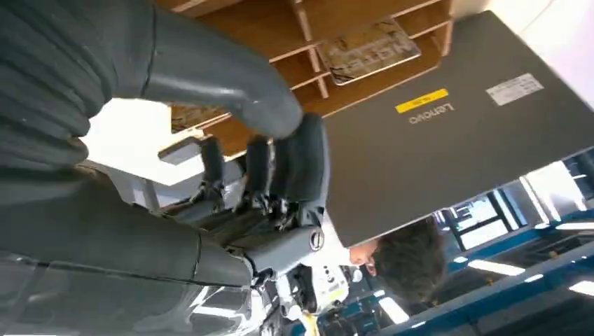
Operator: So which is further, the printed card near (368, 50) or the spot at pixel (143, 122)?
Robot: The spot at pixel (143, 122) is further away.
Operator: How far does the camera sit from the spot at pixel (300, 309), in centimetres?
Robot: Estimated at 207 centimetres.
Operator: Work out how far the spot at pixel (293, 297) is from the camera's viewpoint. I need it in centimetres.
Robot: About 211 centimetres.
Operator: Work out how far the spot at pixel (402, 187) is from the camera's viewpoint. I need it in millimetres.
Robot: About 371 millimetres.
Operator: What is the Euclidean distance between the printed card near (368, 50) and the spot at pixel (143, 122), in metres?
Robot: Somewhere around 0.34 metres.
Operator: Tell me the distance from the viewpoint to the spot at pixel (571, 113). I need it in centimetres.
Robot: The depth is 37 centimetres.
